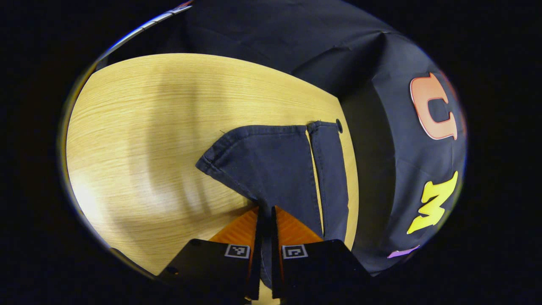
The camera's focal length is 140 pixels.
Q1. How far back from the lens is the surface at (x=330, y=94)? Use cm.
A1. 43.5

Q2. What is the depth value of the jeans at (x=275, y=170)? Use cm.
A2. 18.2

Q3. The surface at (x=218, y=159) is how far from the camera? Use cm.
A3. 13.4

Q4. From the camera's point of view, how much farther is the surface at (x=291, y=201) than the surface at (x=250, y=158)? Use cm.
A4. 3.4

Q5. Pick the farther one: the surface at (x=310, y=149) or the surface at (x=198, y=64).
A5. surface at (x=310, y=149)

Q6. From the camera, how far is the surface at (x=198, y=72)? Use cm.
A6. 12.4

Q7. Now find how far the surface at (x=198, y=72) is from the jeans at (x=275, y=170). Use cm.
A7. 18.4

Q8. How far does the surface at (x=310, y=149) sit from the surface at (x=198, y=64)? Use cm.
A8. 24.9

